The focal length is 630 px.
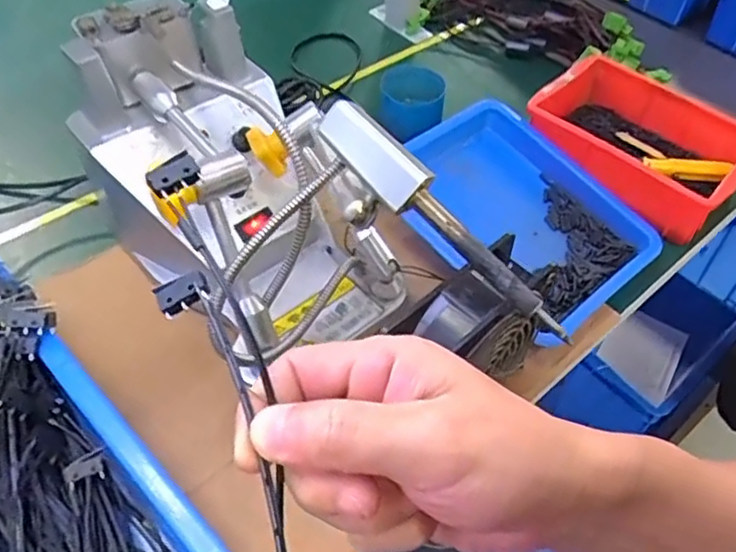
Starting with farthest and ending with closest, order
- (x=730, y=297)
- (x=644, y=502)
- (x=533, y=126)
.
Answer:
(x=730, y=297)
(x=533, y=126)
(x=644, y=502)

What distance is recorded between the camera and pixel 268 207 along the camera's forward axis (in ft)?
1.614

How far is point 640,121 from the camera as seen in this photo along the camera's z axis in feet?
2.105

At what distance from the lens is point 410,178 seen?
0.339 m

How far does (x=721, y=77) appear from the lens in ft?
2.641

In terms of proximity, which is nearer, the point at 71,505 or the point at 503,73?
the point at 71,505

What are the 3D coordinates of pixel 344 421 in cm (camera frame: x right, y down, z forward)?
(-0.7, 4.7, 20.4)

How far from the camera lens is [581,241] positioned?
532 mm

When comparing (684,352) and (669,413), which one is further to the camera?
(684,352)

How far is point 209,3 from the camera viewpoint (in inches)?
18.10

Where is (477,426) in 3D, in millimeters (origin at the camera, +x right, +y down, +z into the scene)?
(38, 52, 213)

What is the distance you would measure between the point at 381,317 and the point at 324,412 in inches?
10.53

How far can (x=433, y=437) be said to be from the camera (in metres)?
0.204

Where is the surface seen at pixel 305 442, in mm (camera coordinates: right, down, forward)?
(-20, 55, 208)

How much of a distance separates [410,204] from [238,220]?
7.11 inches

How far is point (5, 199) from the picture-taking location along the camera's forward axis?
58.7 centimetres

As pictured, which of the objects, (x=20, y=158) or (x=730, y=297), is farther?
(x=730, y=297)

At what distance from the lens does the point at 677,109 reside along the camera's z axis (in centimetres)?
60.7

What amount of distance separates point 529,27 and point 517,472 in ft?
2.108

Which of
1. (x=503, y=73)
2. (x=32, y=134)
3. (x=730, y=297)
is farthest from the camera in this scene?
(x=730, y=297)

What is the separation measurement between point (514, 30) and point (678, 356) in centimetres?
84.0

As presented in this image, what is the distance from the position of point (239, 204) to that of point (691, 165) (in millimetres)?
415

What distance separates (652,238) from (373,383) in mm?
389
